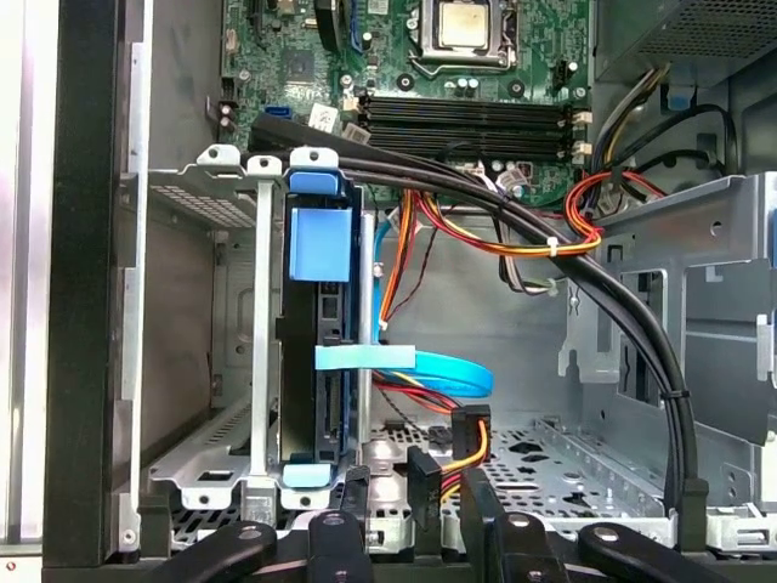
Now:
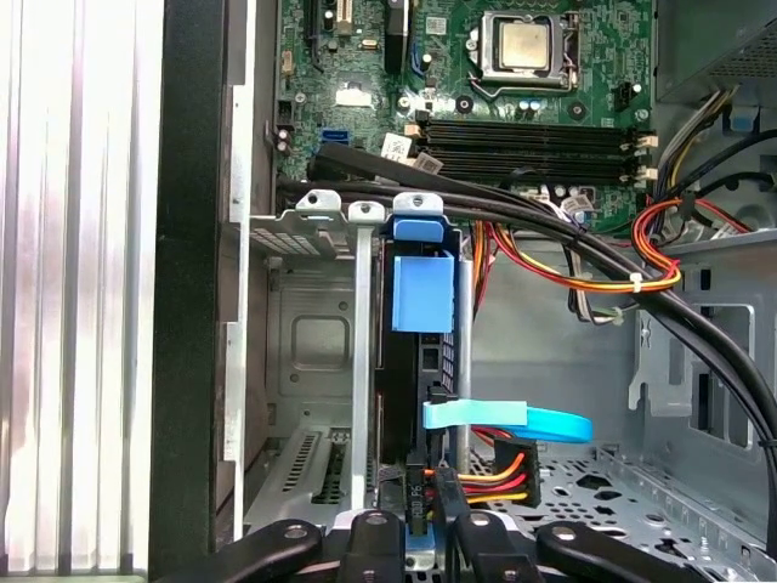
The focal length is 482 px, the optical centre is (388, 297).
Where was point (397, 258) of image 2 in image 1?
[294, 209]
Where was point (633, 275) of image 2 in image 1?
[550, 239]
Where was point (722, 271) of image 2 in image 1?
[644, 239]
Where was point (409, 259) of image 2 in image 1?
[306, 210]
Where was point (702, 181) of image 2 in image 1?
[637, 157]
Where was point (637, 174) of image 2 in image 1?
[573, 149]
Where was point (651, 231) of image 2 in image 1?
[586, 205]
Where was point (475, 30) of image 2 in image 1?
[416, 10]
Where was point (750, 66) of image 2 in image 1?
[676, 43]
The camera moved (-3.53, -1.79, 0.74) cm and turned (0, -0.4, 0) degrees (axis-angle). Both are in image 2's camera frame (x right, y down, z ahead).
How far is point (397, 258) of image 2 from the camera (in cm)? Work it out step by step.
Same point in image 1: (294, 209)
Lens distortion: small
Corrected for the turn = (294, 209) rotated by (0, 0.4, 0) degrees = (297, 209)
Shift in x = 297 - 397 = -100 px
Pixels from centre = 297 - 388 = -91 px
Depth = (focal length · move right - pixels from centre · move ahead) / shift = (482 · (-3.53) - (-91) · 0.74) / (-100) = (-1701.46 - (-67.34)) / (-100) = -1634.12 / (-100) = 16.3 cm
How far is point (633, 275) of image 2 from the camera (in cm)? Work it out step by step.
Same point in image 1: (550, 239)
Lens distortion: small
Corrected for the turn = (550, 239) rotated by (0, 0.4, 0) degrees = (554, 239)
Shift in x = 554 - 633 = -79 px
Pixels from centre = 554 - 388 = 166 px
Depth = (focal length · move right - pixels from centre · move ahead) / shift = (482 · (-3.53) - 166 · 0.74) / (-79) = (-1701.46 - 122.84) / (-79) = -1824.3 / (-79) = 23.1 cm
